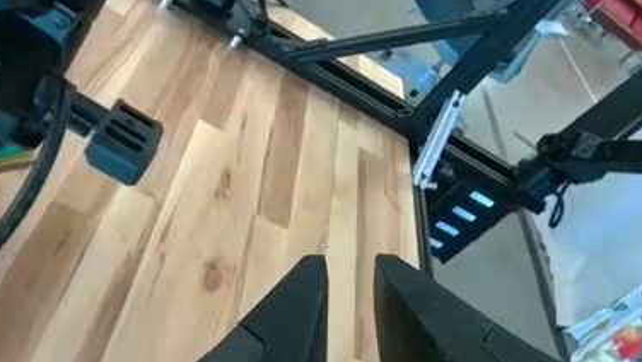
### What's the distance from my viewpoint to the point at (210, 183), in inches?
22.7 inches

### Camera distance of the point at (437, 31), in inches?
29.4 inches

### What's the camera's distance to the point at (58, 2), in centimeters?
25.5 centimeters

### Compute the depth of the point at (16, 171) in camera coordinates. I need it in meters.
0.446 meters

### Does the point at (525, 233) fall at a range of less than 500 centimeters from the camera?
Yep

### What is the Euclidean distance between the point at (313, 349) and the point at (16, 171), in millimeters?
453 millimeters

